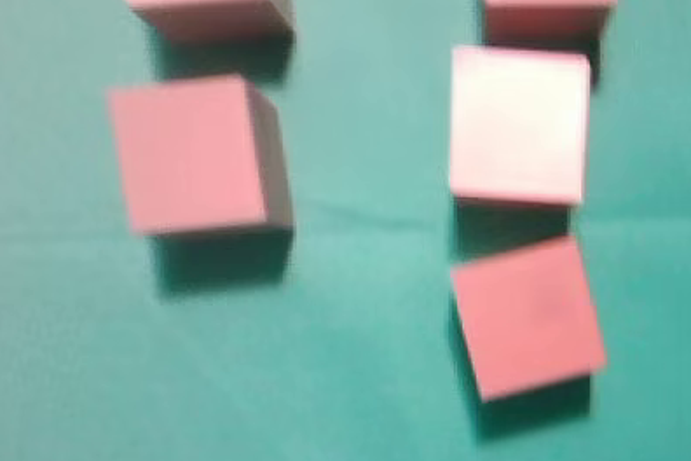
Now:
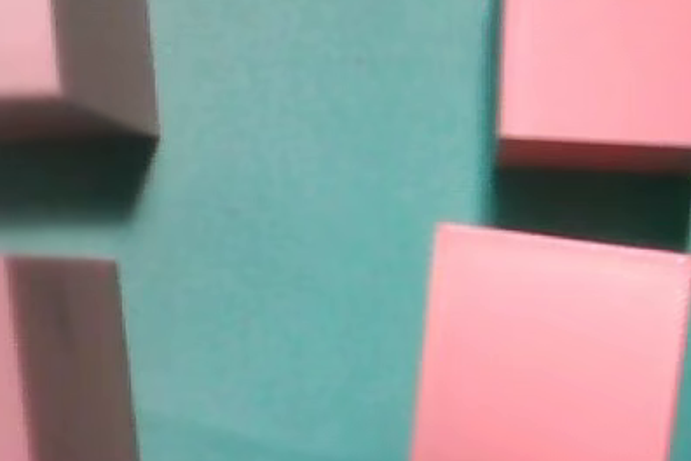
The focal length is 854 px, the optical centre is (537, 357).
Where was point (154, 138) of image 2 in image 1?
[294, 34]
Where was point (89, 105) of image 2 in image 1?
[274, 6]
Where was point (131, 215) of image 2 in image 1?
[284, 84]
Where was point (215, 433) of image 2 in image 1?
[336, 208]
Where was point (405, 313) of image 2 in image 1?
[440, 130]
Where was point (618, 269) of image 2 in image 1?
[550, 69]
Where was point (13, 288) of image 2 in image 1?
[246, 97]
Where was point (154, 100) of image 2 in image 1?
[293, 14]
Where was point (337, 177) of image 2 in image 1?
[397, 52]
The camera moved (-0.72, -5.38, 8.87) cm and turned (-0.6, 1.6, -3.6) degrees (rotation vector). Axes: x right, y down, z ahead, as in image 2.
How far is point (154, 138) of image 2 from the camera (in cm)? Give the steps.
Match in image 1: (294, 34)
Lens distortion: small
Corrected for the turn = (294, 34) rotated by (0.6, -1.6, 3.6) degrees = (288, 5)
Disparity in x = 288 - 154 = 134 px
Pixels from centre = 288 - 537 = -249 px
Depth = (focal length · move right - pixels from centre · move ahead) / disparity = (854 · (-0.72) - (-249) · 8.87) / 134 = (-614.88 - (-2208.63)) / 134 = 1593.75 / 134 = 11.9 cm
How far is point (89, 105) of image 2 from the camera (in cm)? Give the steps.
Match in image 1: (274, 6)
Lens distortion: small
Corrected for the turn = (274, 6) rotated by (0.6, -1.6, 3.6) degrees = (270, -24)
Disparity in x = 270 - 89 = 181 px
Pixels from centre = 270 - 537 = -267 px
Depth = (focal length · move right - pixels from centre · move ahead) / disparity = (854 · (-0.72) - (-267) · 8.87) / 181 = (-614.88 - (-2368.29)) / 181 = 1753.41 / 181 = 9.7 cm
